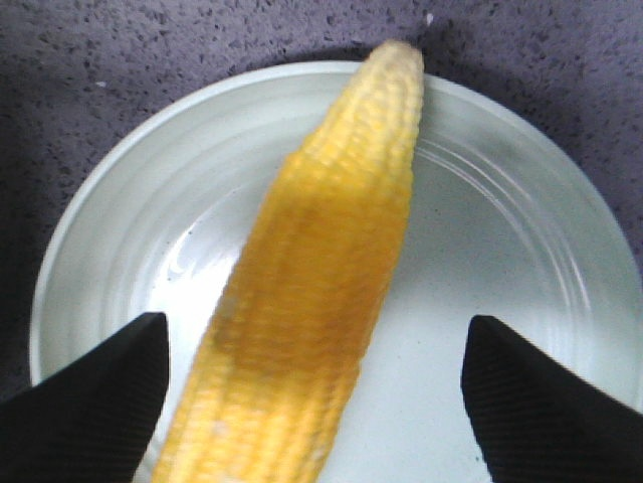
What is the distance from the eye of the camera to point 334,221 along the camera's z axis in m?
0.13

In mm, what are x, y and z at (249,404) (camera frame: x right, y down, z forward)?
(-19, 45, 126)

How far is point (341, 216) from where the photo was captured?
0.13m

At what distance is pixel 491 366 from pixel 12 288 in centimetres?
18.2

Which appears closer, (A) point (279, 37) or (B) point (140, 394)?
(B) point (140, 394)

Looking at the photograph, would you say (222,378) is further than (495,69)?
No

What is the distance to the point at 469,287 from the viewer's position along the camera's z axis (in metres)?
0.18

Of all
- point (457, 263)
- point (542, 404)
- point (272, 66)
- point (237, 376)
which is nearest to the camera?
point (542, 404)

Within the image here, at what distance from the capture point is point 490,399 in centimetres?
10.6

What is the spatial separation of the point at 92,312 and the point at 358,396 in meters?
0.10

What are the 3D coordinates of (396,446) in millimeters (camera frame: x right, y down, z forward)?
(28, 86, 194)

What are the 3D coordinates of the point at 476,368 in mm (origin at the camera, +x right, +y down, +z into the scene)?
(34, 33, 113)

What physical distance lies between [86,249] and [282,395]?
3.53 inches

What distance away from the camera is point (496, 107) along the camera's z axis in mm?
150

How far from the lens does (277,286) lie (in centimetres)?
12.8

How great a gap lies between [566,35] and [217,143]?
0.12m

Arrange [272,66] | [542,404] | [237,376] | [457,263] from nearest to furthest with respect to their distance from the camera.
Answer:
[542,404] → [237,376] → [272,66] → [457,263]

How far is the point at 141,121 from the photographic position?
18.0 cm

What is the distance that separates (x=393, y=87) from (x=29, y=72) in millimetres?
135

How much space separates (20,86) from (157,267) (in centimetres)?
8.2

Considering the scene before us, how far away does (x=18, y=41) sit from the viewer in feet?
0.58

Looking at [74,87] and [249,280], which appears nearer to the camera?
[249,280]

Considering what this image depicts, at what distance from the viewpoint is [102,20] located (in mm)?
173
